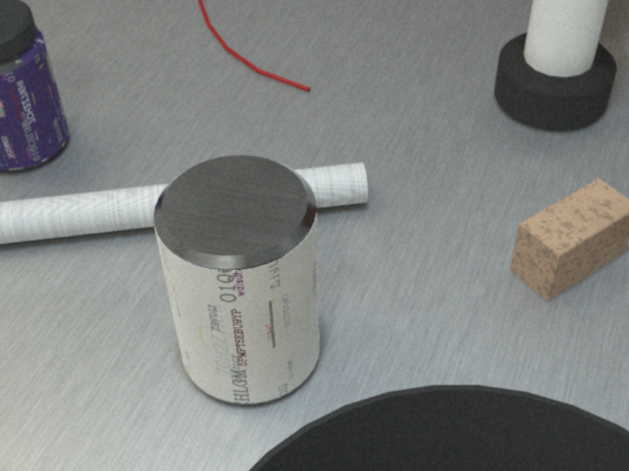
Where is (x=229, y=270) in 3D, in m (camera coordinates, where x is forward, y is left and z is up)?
(0.376, 0.036, -0.015)

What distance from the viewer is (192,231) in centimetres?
38.6

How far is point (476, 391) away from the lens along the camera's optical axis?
403mm

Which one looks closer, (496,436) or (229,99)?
(496,436)

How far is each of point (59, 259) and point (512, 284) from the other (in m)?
0.27

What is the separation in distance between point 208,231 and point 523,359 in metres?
0.19

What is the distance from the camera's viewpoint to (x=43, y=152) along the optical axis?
1.895 feet

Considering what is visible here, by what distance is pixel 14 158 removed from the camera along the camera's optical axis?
1.870ft

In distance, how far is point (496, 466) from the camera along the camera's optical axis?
41.1cm

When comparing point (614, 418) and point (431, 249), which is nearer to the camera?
point (614, 418)

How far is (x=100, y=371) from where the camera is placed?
0.47 metres

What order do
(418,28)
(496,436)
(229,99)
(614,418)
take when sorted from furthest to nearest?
(418,28), (229,99), (614,418), (496,436)

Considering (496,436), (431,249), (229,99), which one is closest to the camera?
(496,436)

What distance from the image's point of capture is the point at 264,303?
0.40 metres

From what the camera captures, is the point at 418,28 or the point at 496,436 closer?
the point at 496,436

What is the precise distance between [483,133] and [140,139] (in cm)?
23.4

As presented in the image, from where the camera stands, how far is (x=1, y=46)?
20.42 inches

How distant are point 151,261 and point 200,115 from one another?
14.0 centimetres

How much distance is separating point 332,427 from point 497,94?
12.34 inches

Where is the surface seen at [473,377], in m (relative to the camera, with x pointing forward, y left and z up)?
(0.462, -0.083, -0.074)

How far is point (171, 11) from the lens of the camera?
72.0 cm

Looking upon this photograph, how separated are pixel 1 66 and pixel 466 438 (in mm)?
344

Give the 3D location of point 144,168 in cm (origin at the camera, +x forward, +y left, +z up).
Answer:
(58.4, 11.2, 4.4)
